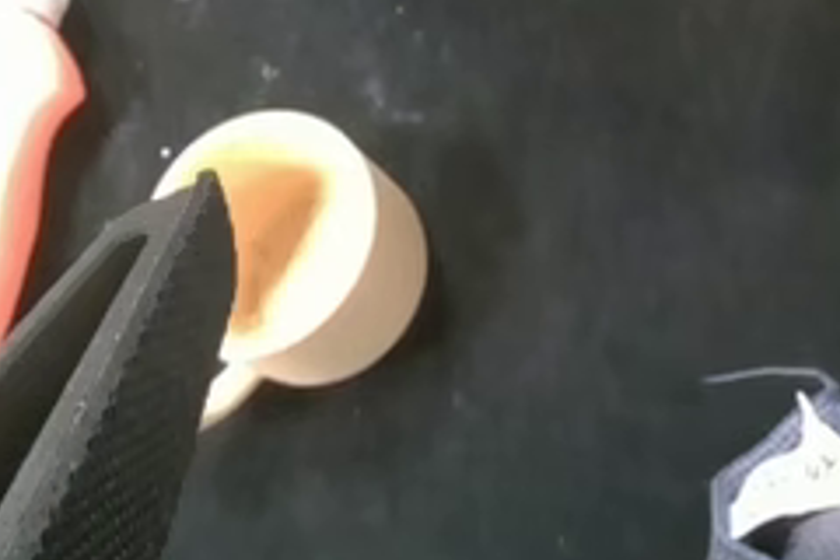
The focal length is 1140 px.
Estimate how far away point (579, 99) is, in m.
0.272
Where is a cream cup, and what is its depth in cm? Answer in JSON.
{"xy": [330, 239], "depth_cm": 23.7}
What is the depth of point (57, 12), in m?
0.309
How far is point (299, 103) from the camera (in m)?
0.293
